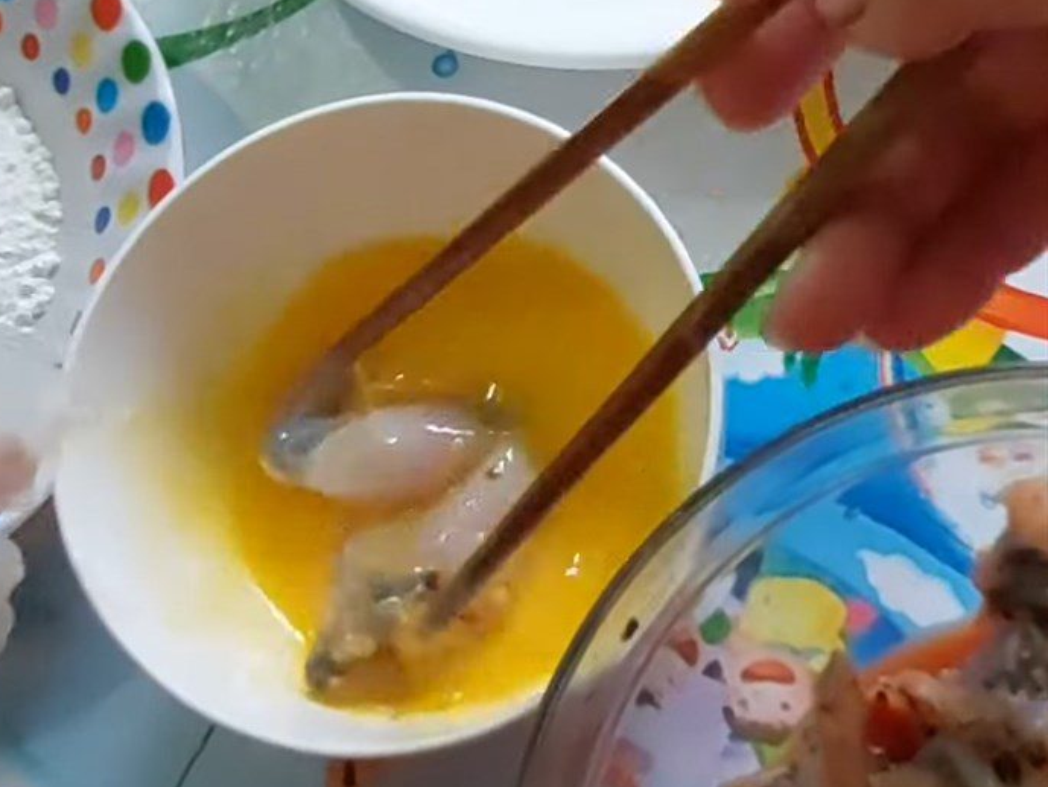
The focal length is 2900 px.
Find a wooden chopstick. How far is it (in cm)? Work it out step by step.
Pixel: (715, 306)
Opposite edges: (428, 621), (962, 46)
Span in pixels = √((962 − 428)² + (621 − 46)²) = 785 px
Actual span ≈ 13.4 cm
Distance from the camera = focal length × actual span / span in pixels = 2900 × 13.4 / 785 = 49.5 cm
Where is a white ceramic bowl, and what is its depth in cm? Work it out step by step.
Pixel: (203, 332)
Opposite edges: (125, 647), (485, 104)
Span in pixels = √((485 − 125)² + (647 − 104)²) = 651 px
Actual span ≈ 13.4 cm
Distance from the camera = focal length × actual span / span in pixels = 2900 × 13.4 / 651 = 59.7 cm
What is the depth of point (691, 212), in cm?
63.6
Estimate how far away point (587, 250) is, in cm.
60.2
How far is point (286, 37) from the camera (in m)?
0.670
